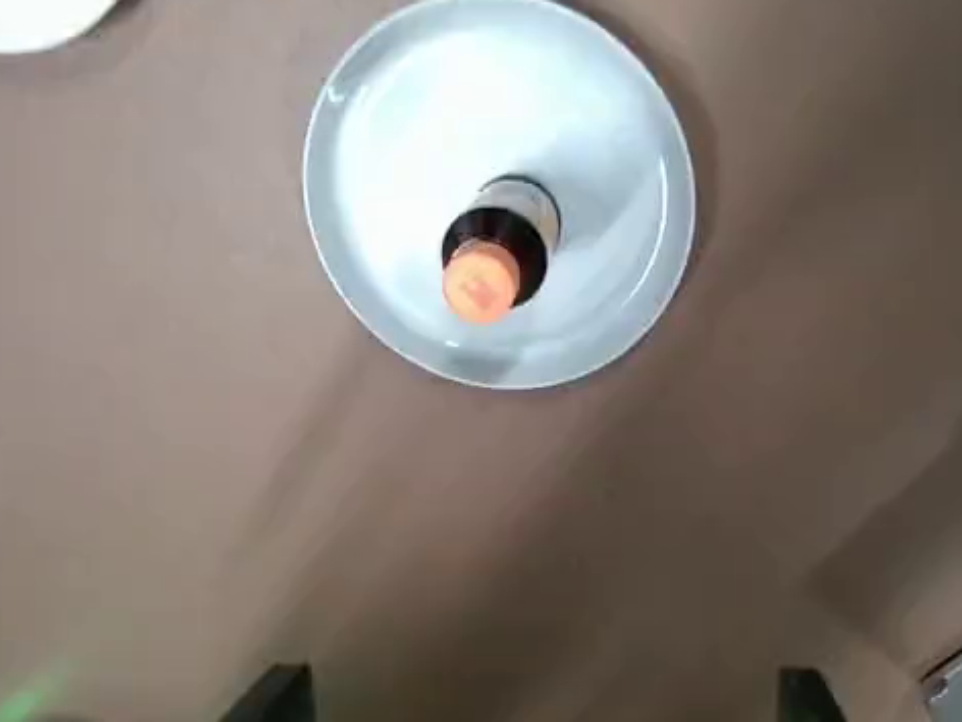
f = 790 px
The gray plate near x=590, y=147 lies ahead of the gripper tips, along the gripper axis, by 232mm.
